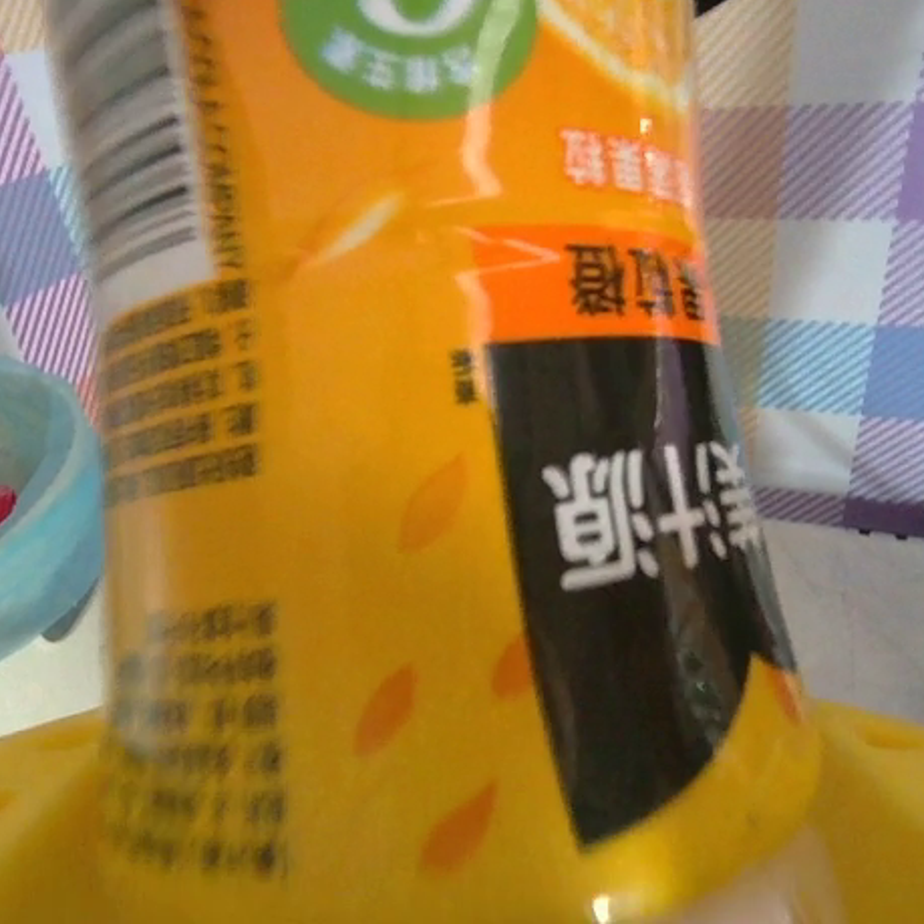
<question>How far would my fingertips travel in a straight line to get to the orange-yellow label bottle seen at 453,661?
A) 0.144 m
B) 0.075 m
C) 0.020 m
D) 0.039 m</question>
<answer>D</answer>
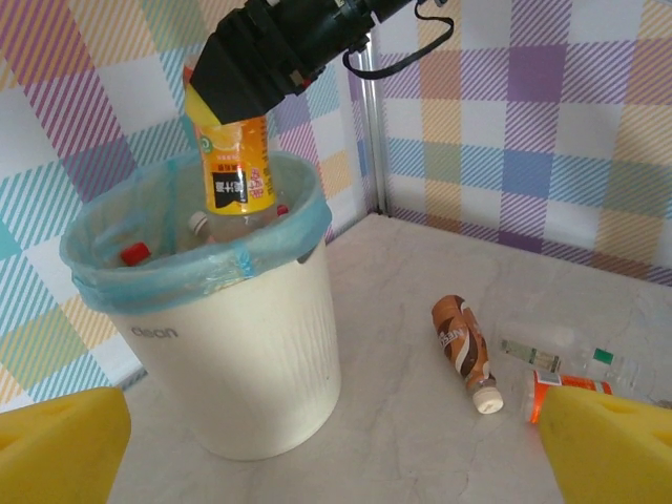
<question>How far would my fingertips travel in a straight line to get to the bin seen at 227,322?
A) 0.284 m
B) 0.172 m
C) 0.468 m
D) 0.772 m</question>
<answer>A</answer>
